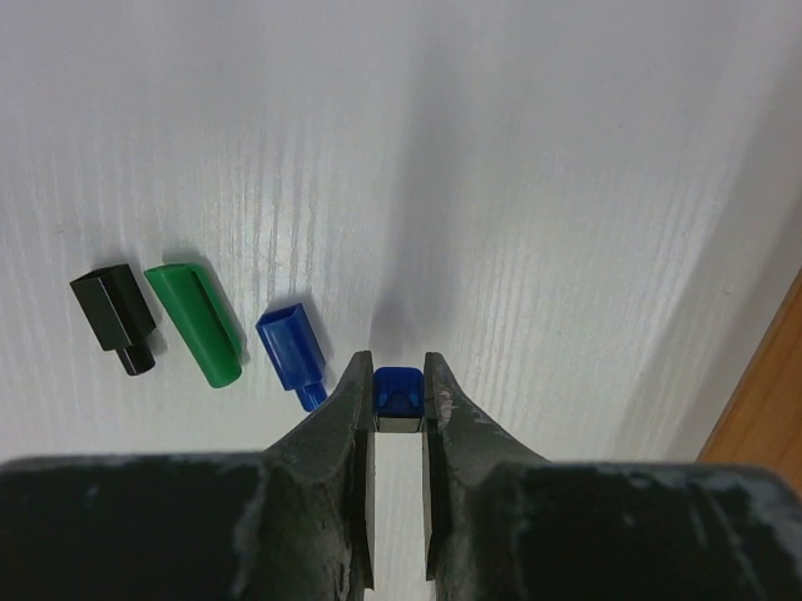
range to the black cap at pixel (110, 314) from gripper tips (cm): 9
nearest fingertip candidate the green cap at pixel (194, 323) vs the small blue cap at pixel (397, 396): small blue cap
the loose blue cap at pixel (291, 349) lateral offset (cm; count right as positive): -3
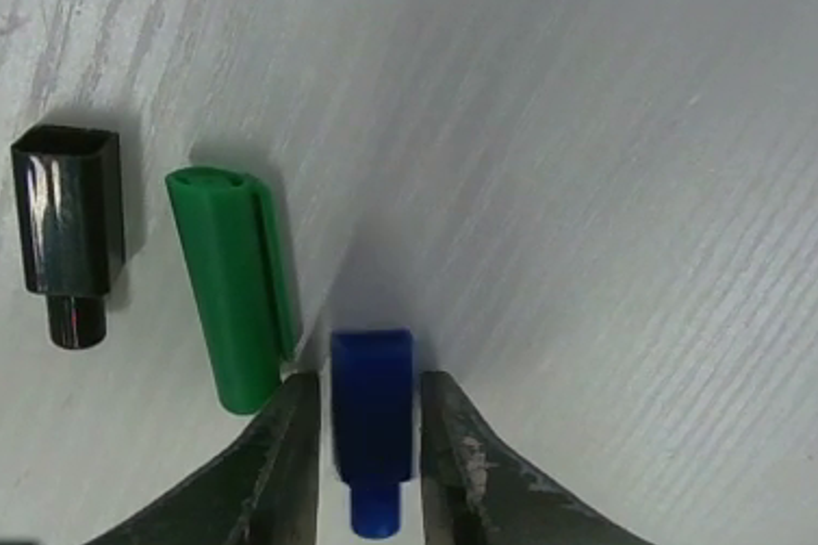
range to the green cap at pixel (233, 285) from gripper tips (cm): 3
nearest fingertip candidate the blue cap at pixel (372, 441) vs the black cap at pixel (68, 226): blue cap
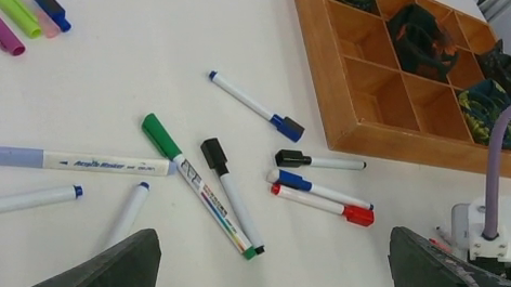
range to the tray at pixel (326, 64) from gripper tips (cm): 34
